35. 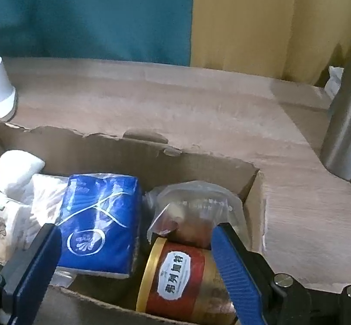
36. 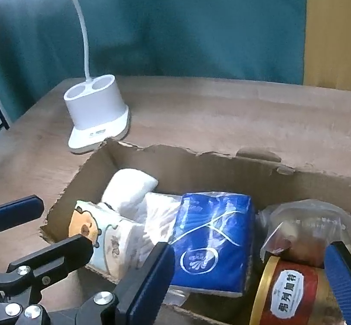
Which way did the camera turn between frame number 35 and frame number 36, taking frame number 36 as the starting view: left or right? Right.
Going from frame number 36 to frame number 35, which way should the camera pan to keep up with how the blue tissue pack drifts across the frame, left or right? Left.
